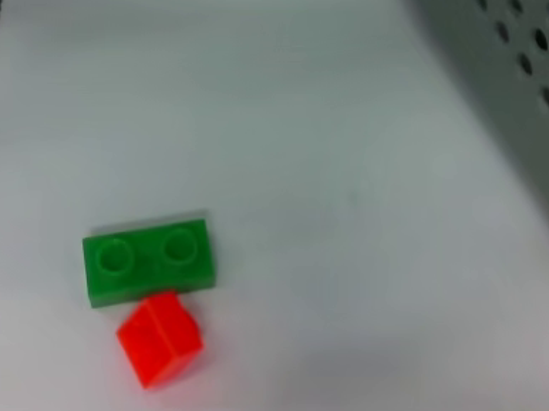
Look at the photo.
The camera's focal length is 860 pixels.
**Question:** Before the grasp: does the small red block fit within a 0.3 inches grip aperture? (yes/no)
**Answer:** No.

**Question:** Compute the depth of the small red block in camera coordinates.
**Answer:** Roughly 8.2 inches.

